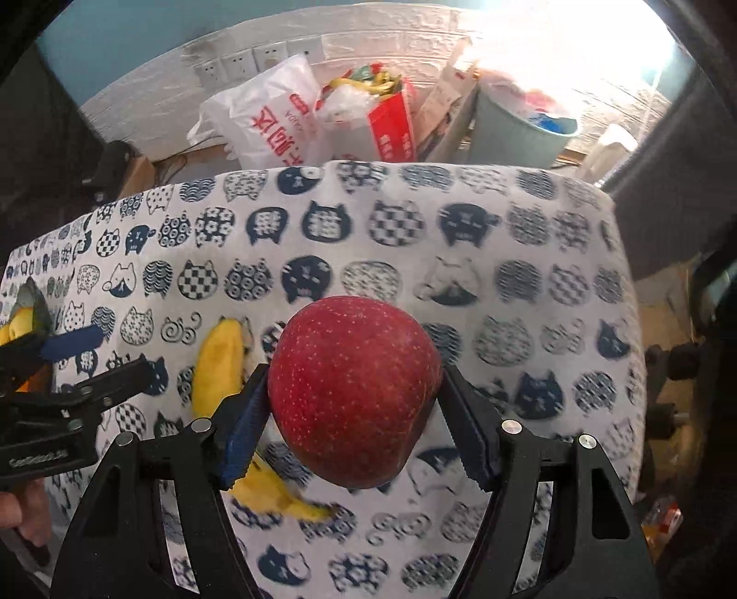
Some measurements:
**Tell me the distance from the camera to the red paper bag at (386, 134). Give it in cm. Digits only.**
48.6

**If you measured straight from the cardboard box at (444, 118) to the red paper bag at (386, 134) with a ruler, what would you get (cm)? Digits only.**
16.7

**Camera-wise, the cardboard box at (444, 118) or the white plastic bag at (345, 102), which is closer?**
white plastic bag

